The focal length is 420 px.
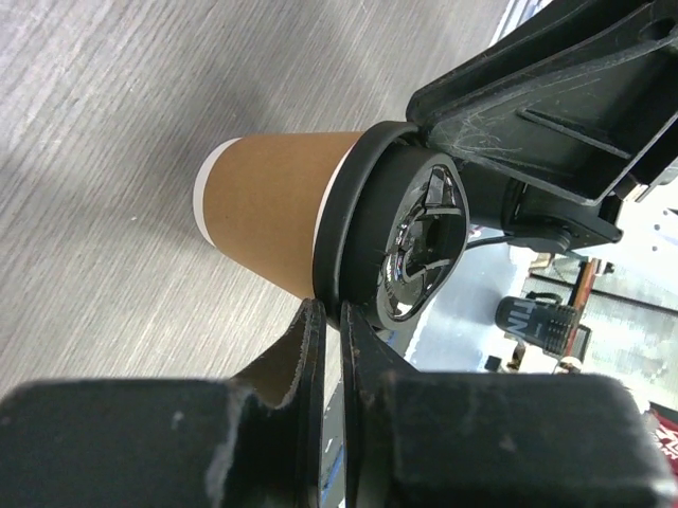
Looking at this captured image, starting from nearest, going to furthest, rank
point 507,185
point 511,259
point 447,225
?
point 447,225 → point 507,185 → point 511,259

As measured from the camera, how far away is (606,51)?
138 millimetres

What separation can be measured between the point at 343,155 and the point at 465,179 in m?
0.291

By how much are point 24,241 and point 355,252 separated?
0.118 metres

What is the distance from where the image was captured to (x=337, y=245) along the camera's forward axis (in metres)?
0.131

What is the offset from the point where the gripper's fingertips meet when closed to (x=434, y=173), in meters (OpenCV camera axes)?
(0.038, -0.049, 0.002)

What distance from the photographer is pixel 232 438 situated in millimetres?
35

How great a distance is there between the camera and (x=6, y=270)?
0.474 feet

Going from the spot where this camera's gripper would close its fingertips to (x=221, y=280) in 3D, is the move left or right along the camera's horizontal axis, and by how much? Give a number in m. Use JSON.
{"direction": "left", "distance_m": 0.060}

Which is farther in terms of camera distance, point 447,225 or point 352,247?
point 447,225

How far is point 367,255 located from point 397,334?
305mm

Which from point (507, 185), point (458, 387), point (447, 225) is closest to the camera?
point (458, 387)

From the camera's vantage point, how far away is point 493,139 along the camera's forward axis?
0.162 m

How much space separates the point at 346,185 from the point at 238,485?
0.105 metres

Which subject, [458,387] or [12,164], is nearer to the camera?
[458,387]

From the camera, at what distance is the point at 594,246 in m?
0.349

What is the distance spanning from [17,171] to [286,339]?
114mm

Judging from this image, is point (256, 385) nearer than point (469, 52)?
Yes

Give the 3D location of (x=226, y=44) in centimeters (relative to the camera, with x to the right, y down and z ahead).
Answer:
(-5.3, -9.8, 19.1)

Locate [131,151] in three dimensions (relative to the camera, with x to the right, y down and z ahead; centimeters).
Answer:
(-8.5, -4.3, 16.9)

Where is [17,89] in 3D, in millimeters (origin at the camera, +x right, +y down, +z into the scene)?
(-105, -55, 134)

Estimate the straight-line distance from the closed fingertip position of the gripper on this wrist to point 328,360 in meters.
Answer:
0.196

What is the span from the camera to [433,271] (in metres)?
0.176

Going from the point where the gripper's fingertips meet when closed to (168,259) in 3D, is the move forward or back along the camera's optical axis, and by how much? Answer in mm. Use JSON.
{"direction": "forward", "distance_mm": 46}

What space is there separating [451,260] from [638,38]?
10.0cm

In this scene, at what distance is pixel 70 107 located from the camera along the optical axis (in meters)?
0.147

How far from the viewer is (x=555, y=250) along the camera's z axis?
361 mm
